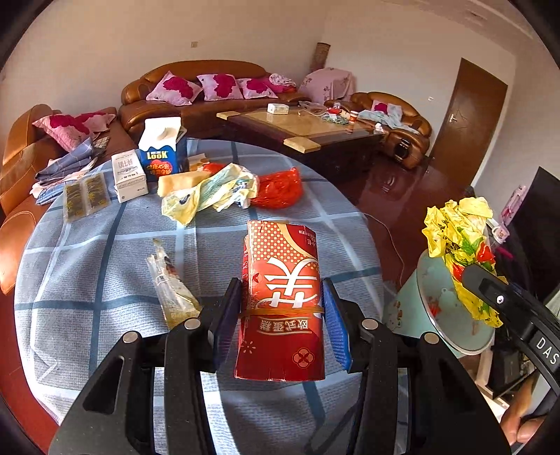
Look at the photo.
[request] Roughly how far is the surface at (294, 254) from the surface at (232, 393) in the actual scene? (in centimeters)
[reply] approximately 11.6 cm
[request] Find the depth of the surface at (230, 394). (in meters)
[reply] approximately 0.123 m
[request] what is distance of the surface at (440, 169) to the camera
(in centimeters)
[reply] approximately 282.9 cm
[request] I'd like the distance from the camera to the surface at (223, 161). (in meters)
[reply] approximately 0.406 m
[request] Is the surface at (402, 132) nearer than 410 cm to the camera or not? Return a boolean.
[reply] true
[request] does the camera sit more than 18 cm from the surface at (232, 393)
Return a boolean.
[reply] false
